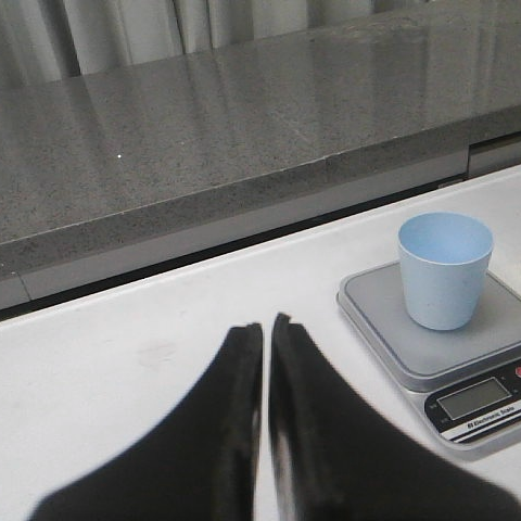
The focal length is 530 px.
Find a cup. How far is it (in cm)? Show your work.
Position in the image: (444, 246)
Edges: (445, 212), (445, 330)
Size in the image = 330 - 212 = 118 px
Physical size: about 10.2 cm
Distance = focal length * physical size / size in the image = 530 * 10.2 / 118 = 45.8 cm
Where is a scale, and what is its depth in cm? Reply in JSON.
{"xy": [483, 380], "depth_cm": 43.5}
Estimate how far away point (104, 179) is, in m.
0.66
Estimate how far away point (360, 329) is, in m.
0.50
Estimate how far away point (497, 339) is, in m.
0.45
